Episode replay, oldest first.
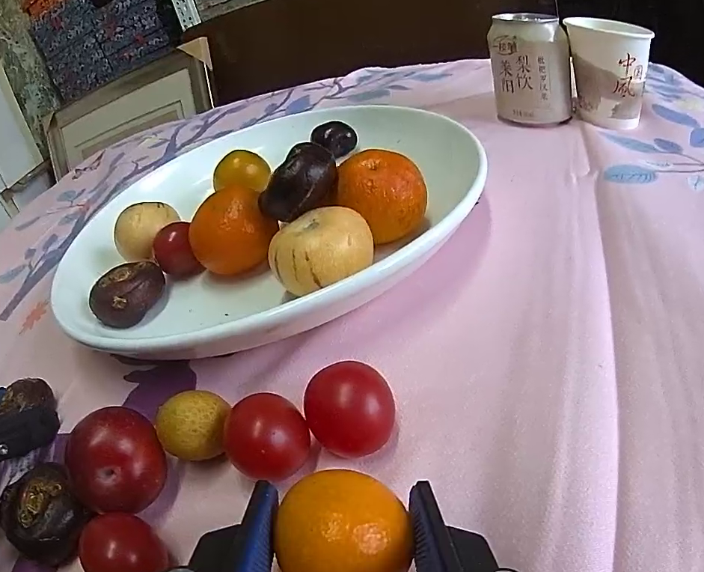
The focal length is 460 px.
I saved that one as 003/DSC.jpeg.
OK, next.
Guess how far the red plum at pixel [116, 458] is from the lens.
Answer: 12.9 cm
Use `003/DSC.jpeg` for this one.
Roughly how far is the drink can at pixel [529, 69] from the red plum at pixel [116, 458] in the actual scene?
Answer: 35.6 cm
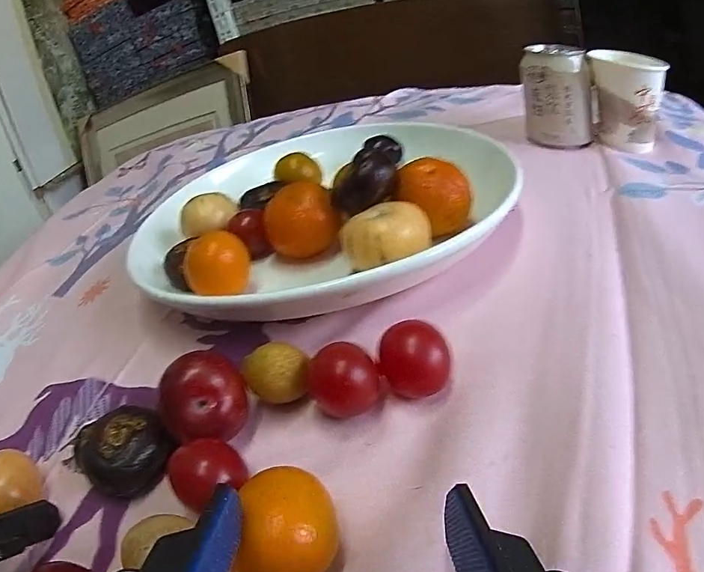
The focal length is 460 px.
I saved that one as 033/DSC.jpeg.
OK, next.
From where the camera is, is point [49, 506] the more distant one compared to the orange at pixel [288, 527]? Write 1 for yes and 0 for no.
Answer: 1
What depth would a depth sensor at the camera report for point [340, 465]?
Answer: 16.0 cm
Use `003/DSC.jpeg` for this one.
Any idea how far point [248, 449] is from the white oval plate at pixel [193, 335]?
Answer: 4.7 cm
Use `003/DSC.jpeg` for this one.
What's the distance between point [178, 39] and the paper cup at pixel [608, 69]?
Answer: 127.6 cm
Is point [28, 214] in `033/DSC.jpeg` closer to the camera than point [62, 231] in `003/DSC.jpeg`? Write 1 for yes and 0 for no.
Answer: 0
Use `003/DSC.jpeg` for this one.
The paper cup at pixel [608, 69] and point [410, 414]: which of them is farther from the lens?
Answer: the paper cup at pixel [608, 69]
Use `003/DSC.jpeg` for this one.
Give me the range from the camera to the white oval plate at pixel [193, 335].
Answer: 15.5 cm
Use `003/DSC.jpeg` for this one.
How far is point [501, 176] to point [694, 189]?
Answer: 12.5 cm
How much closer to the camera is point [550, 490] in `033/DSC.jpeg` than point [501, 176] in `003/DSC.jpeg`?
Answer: 14.5 cm
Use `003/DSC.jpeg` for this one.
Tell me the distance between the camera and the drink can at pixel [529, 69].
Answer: 30.8 cm
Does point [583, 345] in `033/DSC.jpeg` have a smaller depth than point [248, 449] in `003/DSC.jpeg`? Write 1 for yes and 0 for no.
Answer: 0
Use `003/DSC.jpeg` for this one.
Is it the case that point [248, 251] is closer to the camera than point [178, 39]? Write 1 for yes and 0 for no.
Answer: 1
